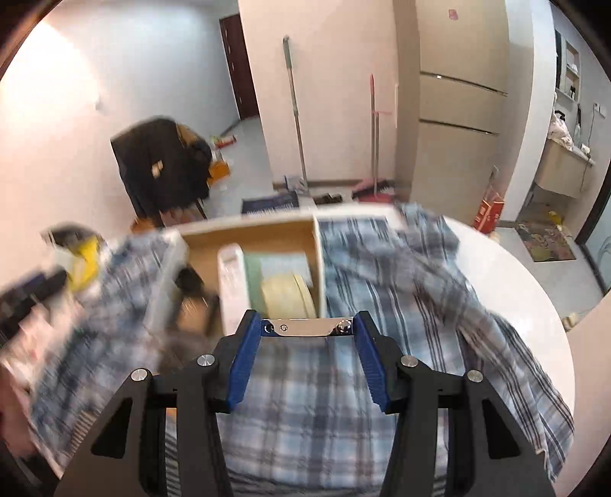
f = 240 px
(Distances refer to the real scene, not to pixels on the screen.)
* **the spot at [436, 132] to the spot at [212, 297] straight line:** 119.6 cm
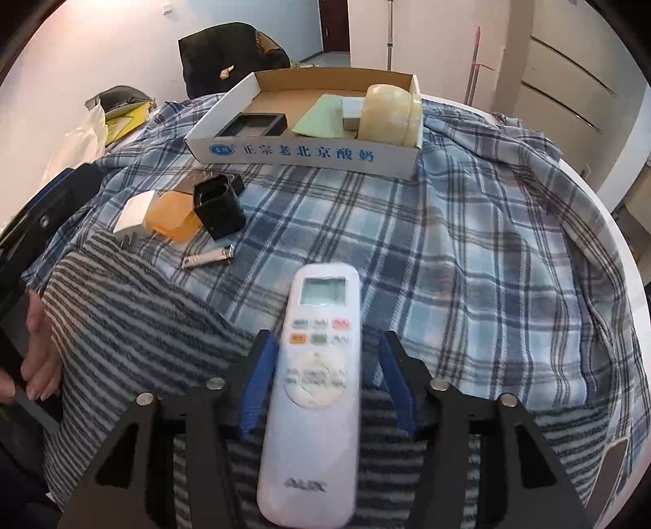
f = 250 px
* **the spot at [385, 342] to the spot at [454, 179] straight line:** 17.1 cm
